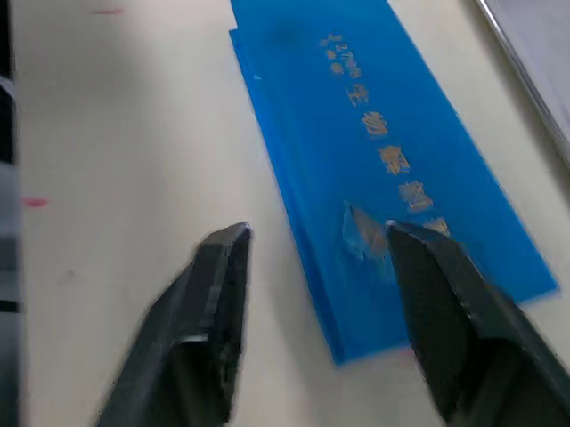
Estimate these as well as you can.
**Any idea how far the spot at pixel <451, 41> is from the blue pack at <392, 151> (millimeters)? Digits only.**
105

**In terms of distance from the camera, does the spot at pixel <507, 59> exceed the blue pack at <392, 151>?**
Yep.

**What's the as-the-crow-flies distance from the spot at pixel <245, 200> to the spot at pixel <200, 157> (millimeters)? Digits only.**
29

